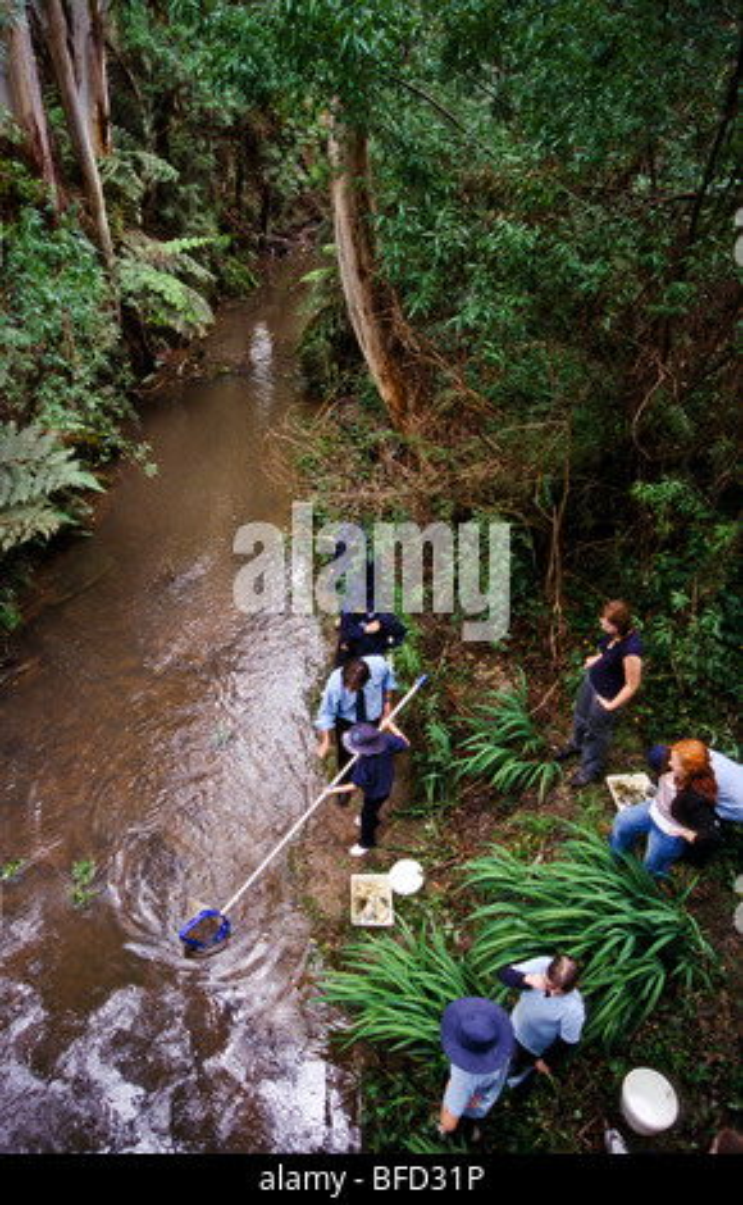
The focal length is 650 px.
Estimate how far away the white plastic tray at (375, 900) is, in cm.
432.2
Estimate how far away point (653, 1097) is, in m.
3.084
